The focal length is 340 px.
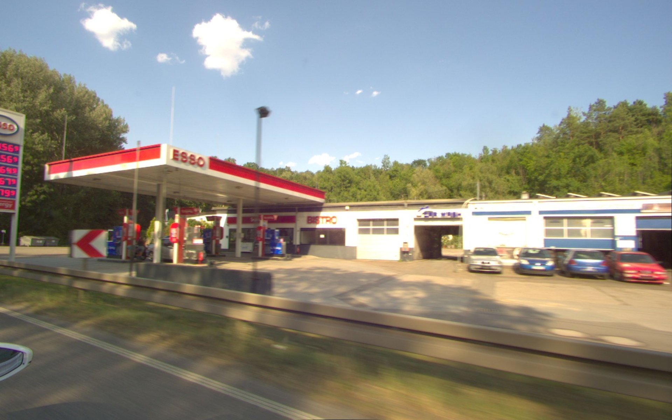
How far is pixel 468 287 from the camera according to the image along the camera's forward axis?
47.6 ft

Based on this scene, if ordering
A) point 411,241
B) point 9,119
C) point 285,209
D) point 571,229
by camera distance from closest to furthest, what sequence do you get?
point 9,119 → point 571,229 → point 411,241 → point 285,209

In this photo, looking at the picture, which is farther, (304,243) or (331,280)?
(304,243)

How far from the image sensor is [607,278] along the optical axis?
16.8 m

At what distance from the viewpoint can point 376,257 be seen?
27053 mm

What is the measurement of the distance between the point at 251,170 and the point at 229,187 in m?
3.01

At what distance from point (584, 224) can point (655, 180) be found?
50.2 meters

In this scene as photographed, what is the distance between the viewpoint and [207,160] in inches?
694

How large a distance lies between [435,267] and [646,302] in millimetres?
11542

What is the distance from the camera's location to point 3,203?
15.6 m

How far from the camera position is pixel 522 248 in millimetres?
22457

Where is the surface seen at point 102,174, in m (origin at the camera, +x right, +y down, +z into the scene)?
(-12.94, -2.22, 18.95)

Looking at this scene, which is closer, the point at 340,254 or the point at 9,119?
the point at 9,119

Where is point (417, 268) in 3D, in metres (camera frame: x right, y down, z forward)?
(5.05, 3.14, 21.37)

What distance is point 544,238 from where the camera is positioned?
2213 centimetres

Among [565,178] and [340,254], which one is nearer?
[340,254]

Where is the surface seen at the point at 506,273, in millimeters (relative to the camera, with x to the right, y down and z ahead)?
(9677, 3124, 19591)

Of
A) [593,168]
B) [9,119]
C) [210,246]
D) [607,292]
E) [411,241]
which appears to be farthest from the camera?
[593,168]

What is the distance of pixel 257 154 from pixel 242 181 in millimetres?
11391

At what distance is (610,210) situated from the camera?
2057 cm

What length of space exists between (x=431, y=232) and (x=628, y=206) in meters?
15.4

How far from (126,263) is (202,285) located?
42.9 ft

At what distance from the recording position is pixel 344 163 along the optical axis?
75664mm
